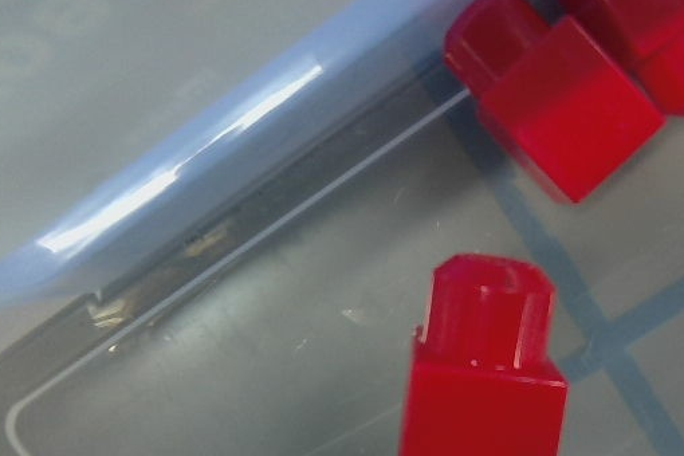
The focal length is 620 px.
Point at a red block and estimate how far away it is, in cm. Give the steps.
Location: (487, 394)
Edge pixels: (408, 392), (562, 417)
Span in the image = √((562 − 408)² + (417 − 392)²) = 156 px
True span ≈ 3.0 cm
Depth = focal length × true span / span in the image = 620 × 3.0 / 156 = 11.9 cm
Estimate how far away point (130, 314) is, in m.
0.206
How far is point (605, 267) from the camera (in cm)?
19.8
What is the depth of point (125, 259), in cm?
19.2
